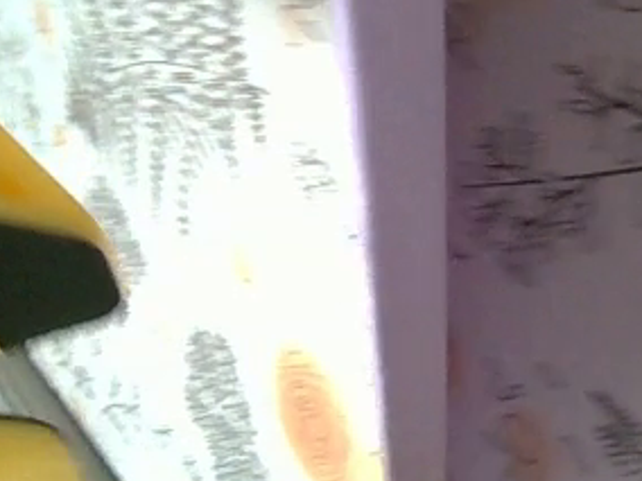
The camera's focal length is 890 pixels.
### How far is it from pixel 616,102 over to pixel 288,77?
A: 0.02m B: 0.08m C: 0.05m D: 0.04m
B: 0.08m

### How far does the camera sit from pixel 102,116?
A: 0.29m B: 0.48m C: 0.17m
A: 0.29m

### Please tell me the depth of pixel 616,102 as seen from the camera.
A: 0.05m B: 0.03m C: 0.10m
C: 0.10m

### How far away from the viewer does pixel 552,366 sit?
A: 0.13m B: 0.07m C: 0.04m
A: 0.13m

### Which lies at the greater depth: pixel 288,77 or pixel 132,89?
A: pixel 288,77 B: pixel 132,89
B: pixel 132,89

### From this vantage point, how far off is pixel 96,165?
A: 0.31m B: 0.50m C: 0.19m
A: 0.31m

